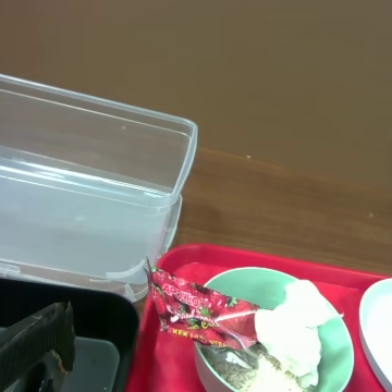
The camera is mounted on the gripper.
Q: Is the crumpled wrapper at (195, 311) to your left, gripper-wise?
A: yes
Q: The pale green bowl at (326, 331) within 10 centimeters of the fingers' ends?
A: no
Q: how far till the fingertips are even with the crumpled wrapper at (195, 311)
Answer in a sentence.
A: Looking down the gripper's axis, the fingertips are behind the crumpled wrapper at (195, 311) by 11.2 centimeters.
